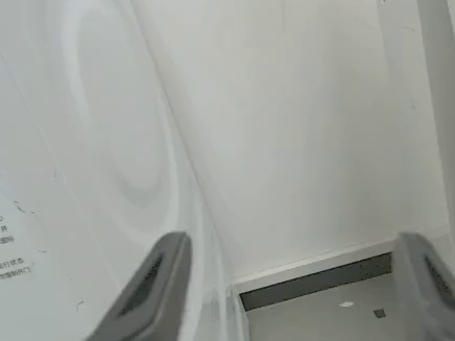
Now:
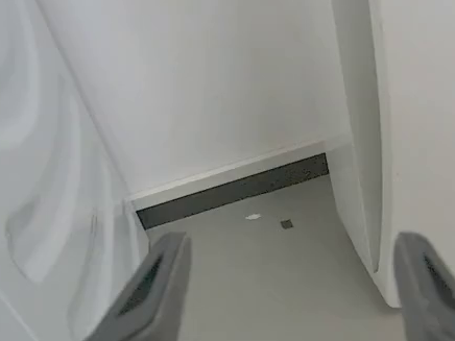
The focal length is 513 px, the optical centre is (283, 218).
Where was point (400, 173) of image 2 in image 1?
out of view
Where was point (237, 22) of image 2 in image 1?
[339, 130]
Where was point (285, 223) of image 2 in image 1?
[378, 312]
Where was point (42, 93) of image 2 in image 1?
[179, 195]
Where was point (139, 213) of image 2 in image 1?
[242, 295]
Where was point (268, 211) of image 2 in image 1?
[361, 299]
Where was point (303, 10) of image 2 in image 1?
[406, 128]
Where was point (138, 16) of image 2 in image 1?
[254, 126]
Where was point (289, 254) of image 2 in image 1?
out of view
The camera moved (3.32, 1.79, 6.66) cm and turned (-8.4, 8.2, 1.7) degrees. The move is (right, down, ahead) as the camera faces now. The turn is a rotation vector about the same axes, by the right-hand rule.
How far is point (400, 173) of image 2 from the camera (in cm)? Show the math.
Match in image 1: out of view, so can't triangulate
Estimated depth: about 47.7 cm
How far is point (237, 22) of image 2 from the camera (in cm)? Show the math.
Match in image 1: (339, 130)
Lens distortion: small
Corrected for the turn = (339, 130) rotated by (8.4, -8.2, -1.7) degrees = (262, 50)
Shift in y = 50 - 22 = 28 px
Pixels from centre = 50 - 218 = -168 px
Depth = (focal length * move down - pixels from centre * move ahead) / shift = (513 * 1.79 - (-168) * 6.66) / 28 = (918.27 - (-1118.88)) / 28 = 2037.15 / 28 = 72.8 cm
